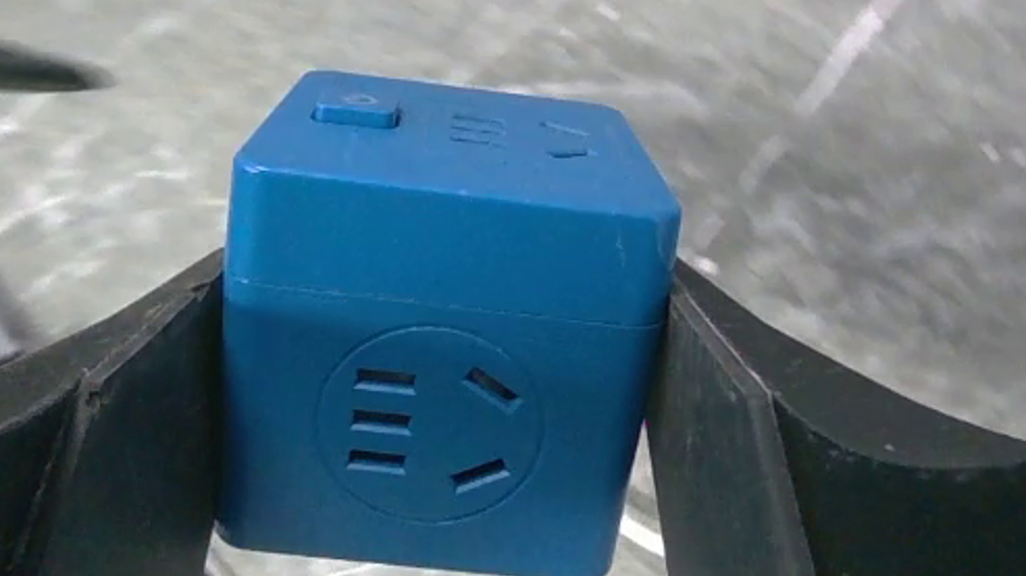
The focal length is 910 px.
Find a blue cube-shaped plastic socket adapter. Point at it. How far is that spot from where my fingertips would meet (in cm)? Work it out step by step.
Where the fingertips would meet: pixel (447, 269), depth ≈ 14.9 cm
Blue cube-shaped plastic socket adapter: pixel (456, 217), depth ≈ 11.3 cm
Forward = object depth − fingertip depth = 11.3 − 14.9 = -3.6 cm
Right of the fingertips ≈ 0.3 cm
Down from the fingertips ≈ -1.1 cm
Straight-line distance = √(forward² + right² + down²) = √((-3.6)² + 0.3² + (-1.1)²) = 3.8 cm
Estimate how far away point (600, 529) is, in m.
0.124
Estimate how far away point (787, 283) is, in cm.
37.8
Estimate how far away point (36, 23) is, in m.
0.555
